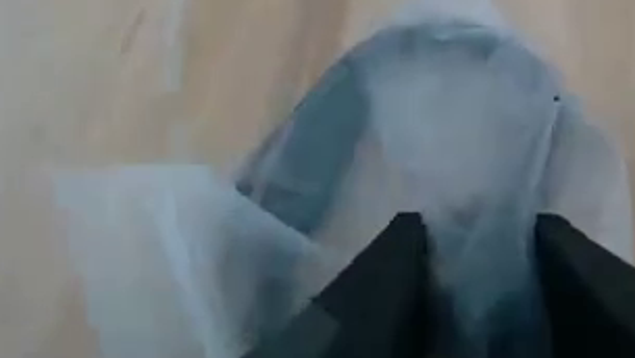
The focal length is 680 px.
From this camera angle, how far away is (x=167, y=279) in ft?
0.418

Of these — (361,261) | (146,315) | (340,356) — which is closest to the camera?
(340,356)

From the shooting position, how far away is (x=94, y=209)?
13.2cm

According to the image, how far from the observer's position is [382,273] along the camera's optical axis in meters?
0.081

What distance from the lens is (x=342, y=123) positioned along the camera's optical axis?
0.452 ft

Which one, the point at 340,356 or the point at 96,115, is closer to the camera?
the point at 340,356

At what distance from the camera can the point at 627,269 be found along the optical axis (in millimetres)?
80

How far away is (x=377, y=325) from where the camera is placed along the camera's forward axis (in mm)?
69

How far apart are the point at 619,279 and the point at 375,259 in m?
0.030

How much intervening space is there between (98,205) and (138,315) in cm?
2.2

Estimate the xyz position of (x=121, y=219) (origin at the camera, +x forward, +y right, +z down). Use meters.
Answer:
(0.132, -0.035, 0.007)

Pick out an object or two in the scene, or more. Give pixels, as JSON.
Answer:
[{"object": "clear plastic bag", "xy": [421, 155]}]

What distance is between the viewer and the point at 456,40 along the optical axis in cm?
14.3

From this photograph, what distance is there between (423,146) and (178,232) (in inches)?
1.93

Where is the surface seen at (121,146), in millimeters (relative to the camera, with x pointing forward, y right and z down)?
(137, -37, -6)

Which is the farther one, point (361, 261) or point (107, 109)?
point (107, 109)

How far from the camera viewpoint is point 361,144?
0.444ft

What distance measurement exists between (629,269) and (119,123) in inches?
3.91
